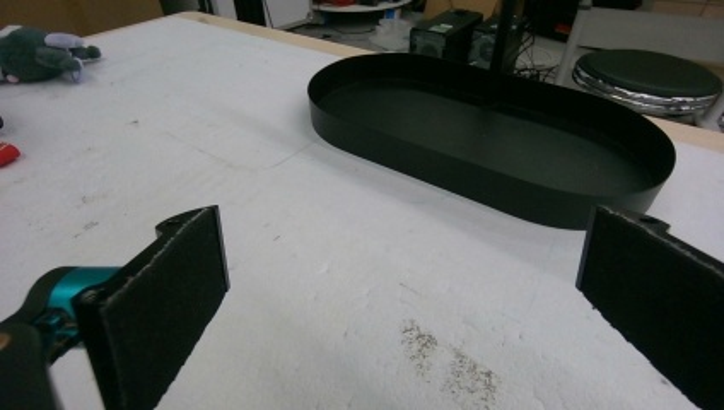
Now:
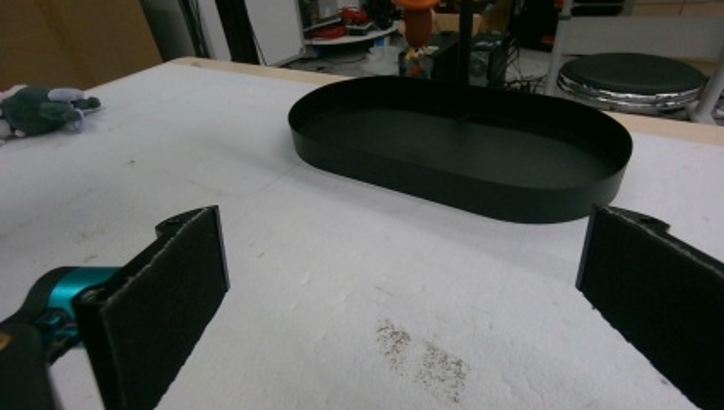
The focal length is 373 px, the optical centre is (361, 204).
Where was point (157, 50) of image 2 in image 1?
[158, 1]
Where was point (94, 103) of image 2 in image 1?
[94, 53]
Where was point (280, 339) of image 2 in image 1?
[298, 332]
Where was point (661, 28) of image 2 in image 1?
[681, 27]
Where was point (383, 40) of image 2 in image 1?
[393, 12]
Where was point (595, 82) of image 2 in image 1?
[611, 79]
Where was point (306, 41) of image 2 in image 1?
[314, 6]
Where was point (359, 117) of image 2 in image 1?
[380, 95]
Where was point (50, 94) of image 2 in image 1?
[47, 39]
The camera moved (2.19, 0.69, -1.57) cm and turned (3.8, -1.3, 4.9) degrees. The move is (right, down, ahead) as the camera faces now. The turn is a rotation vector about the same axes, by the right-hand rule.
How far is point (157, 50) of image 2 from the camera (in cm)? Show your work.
Same point in image 1: (158, 1)
Lens distortion: small
Corrected for the turn = (158, 1) rotated by (-3.8, 1.3, -4.9) degrees = (160, 51)
Parallax in x = 160 - 157 = 3 px, too small to triangulate
Estimated depth: about 183.4 cm
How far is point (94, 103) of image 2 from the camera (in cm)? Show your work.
Same point in image 1: (94, 53)
Lens distortion: small
Corrected for the turn = (94, 53) rotated by (-3.8, 1.3, -4.9) degrees = (102, 105)
Parallax in x = 102 - 94 = 8 px, too small to triangulate
Estimated depth: about 48.7 cm
